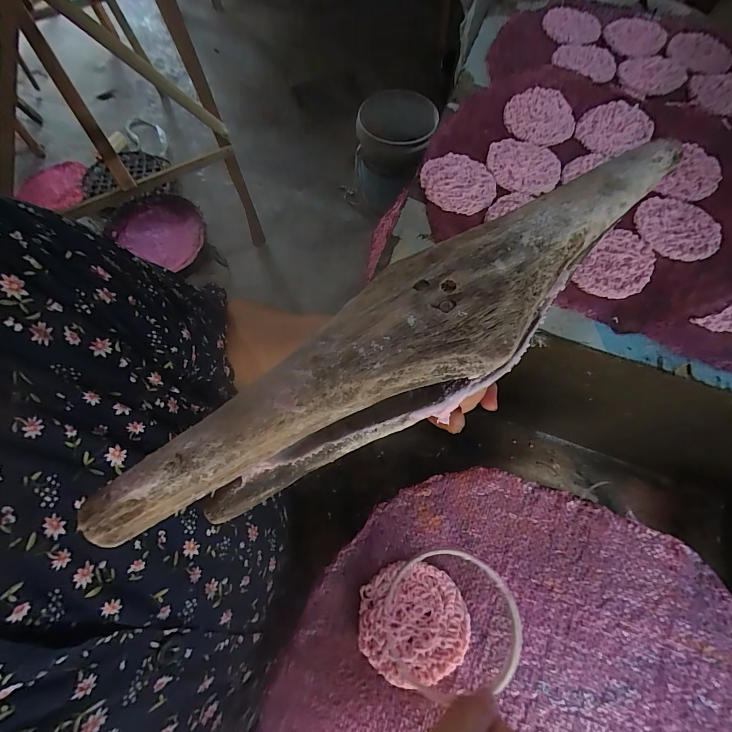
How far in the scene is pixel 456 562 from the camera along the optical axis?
290 mm

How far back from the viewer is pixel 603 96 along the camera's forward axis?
0.434 metres

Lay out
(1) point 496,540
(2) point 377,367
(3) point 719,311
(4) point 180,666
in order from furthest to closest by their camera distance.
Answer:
1. (3) point 719,311
2. (1) point 496,540
3. (4) point 180,666
4. (2) point 377,367

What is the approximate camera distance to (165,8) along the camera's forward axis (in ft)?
2.845

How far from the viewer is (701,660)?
263 mm

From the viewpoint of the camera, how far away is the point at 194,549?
0.718ft

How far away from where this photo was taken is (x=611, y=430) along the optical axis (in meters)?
0.458

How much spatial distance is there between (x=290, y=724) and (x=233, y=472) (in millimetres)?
223

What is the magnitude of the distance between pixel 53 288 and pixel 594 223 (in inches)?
10.14

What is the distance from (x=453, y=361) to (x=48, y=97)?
263.2 cm

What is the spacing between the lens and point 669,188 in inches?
15.05

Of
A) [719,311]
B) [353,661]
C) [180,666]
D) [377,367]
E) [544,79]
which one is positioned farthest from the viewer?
[544,79]

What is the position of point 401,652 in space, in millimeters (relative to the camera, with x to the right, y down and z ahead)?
(25, 203, 260)

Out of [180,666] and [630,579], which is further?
[630,579]

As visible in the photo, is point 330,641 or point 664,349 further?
point 664,349

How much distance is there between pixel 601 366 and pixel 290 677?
35.5 centimetres

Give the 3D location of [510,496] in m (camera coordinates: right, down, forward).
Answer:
(0.120, 0.108, 0.305)

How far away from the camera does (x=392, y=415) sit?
0.532ft

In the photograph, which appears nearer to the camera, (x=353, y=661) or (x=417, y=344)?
(x=417, y=344)

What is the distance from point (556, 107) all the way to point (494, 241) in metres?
0.399

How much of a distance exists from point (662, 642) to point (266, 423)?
0.337 meters

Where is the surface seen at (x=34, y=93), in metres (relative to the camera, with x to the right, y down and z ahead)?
(-1.650, -1.353, 1.825)

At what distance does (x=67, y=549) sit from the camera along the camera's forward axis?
0.167 meters
